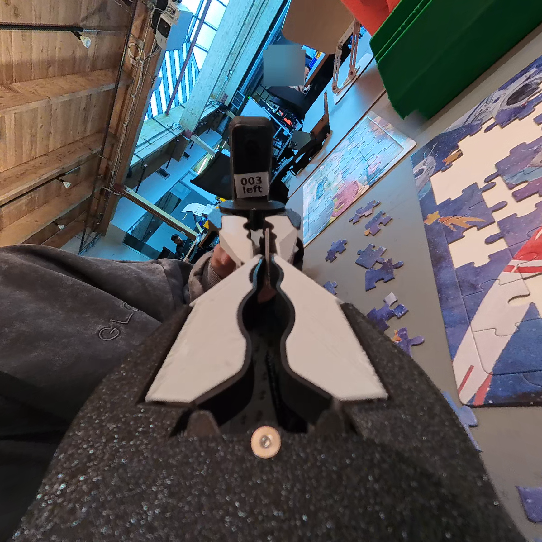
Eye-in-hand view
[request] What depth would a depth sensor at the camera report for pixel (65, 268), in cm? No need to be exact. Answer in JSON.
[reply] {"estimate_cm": 34}
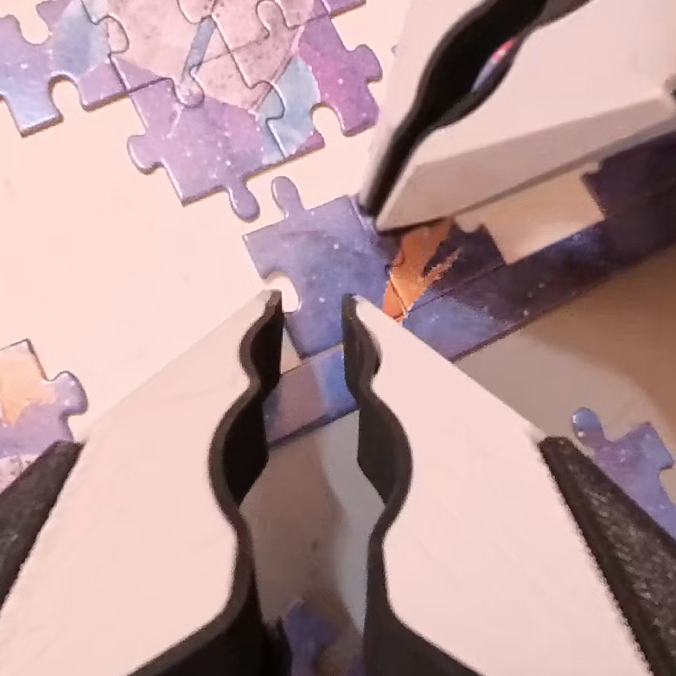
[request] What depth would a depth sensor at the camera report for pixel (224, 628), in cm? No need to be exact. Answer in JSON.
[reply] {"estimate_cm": 7}
